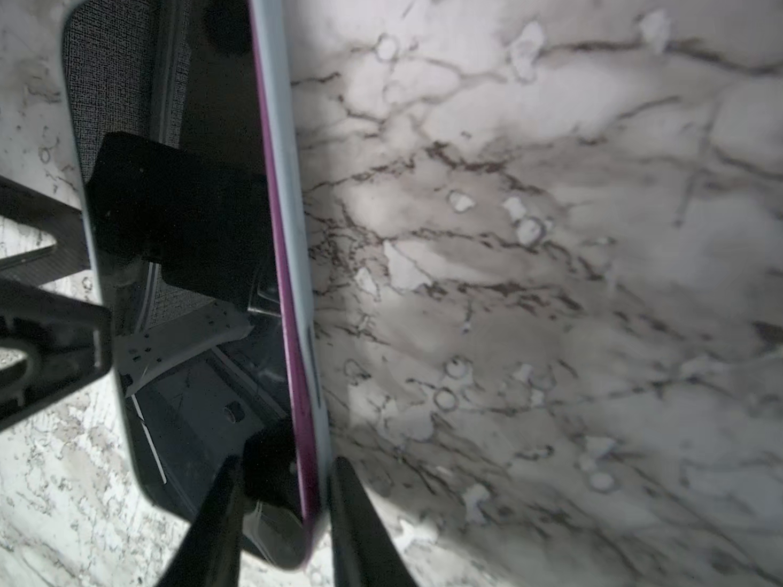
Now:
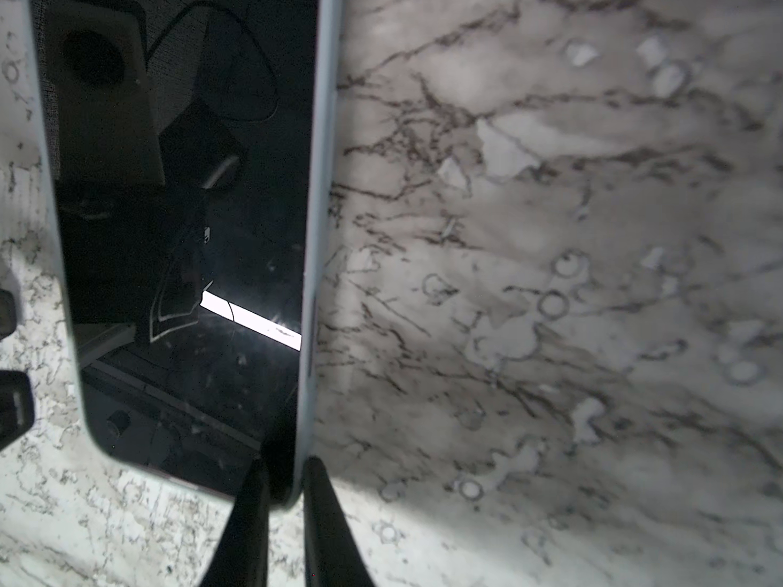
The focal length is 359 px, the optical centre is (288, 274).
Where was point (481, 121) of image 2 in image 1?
[387, 243]
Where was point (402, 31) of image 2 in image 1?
[327, 166]
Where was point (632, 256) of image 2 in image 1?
[506, 369]
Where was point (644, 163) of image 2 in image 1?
[512, 294]
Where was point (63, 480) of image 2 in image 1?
[61, 487]
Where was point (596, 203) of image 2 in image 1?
[476, 321]
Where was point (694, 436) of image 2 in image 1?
[563, 532]
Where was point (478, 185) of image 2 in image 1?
[385, 293]
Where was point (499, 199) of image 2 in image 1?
[402, 306]
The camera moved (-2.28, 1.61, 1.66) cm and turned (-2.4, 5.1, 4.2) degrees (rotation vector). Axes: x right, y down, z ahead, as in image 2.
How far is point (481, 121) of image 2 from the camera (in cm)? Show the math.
Same point in image 1: (387, 243)
Lens distortion: small, but non-square pixels can throw off triangulation
Depth ≈ 7.1 cm
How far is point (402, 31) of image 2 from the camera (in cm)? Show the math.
Same point in image 1: (327, 166)
Lens distortion: small, but non-square pixels can throw off triangulation
Depth ≈ 7.1 cm
